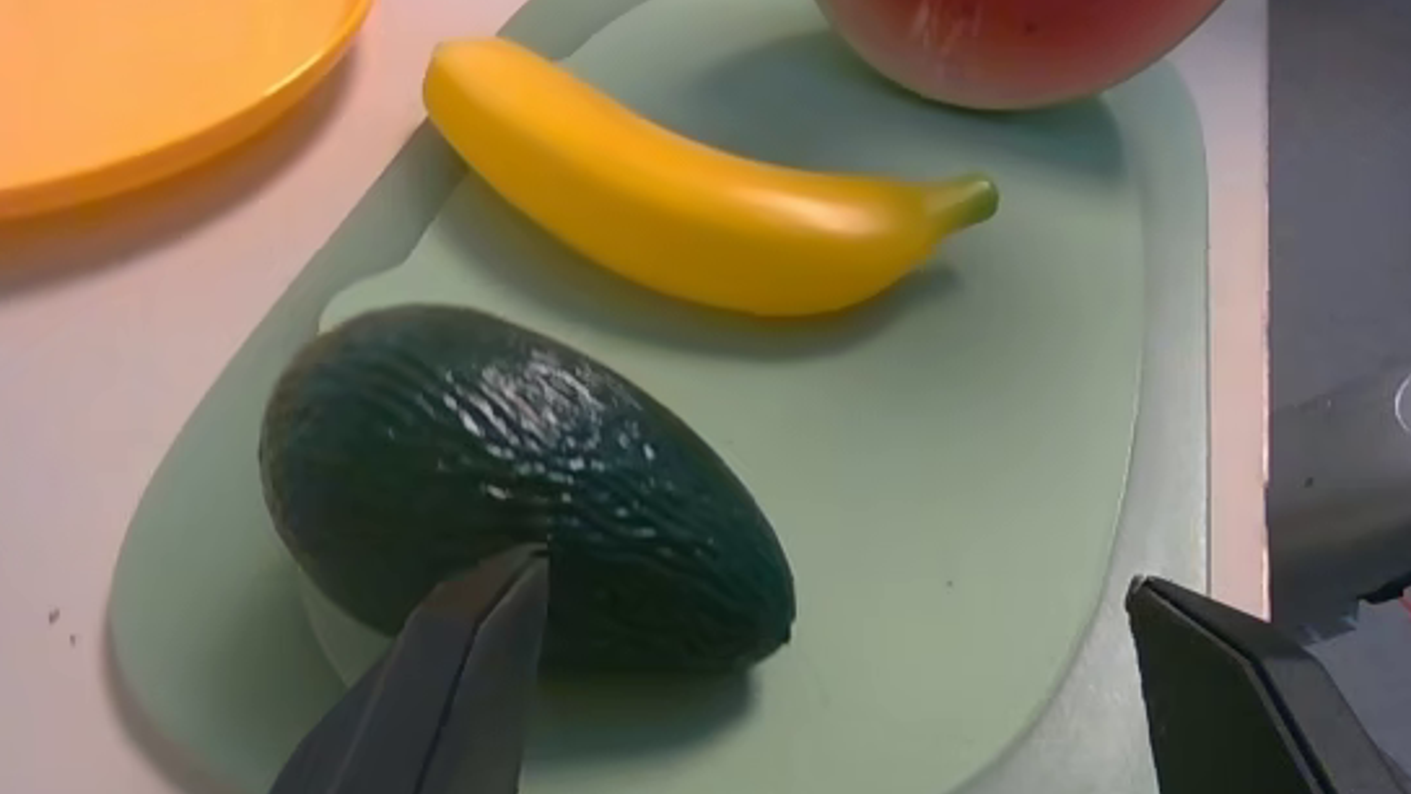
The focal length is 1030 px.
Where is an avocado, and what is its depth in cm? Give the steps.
Position in the image: (535, 486)
Endpoints: (259, 435), (782, 547)
Apparent span = √((782 − 259)² + (547 − 435)²) = 535 px
Real span ≈ 8.7 cm
Distance = focal length × real span ÷ apparent span = 1030 × 8.7 ÷ 535 = 16.7 cm
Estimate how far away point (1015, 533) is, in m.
0.214
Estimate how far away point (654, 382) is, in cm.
23.6
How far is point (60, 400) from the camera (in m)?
0.235
